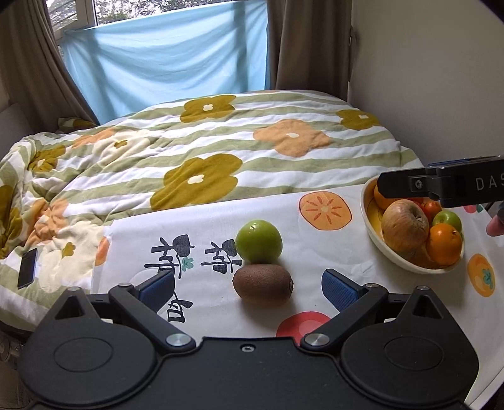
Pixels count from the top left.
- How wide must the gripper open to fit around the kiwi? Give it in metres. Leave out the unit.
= 0.065
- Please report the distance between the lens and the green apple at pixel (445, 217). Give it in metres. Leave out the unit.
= 0.269
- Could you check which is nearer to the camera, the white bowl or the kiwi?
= kiwi
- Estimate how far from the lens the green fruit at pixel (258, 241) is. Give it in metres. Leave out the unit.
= 0.267
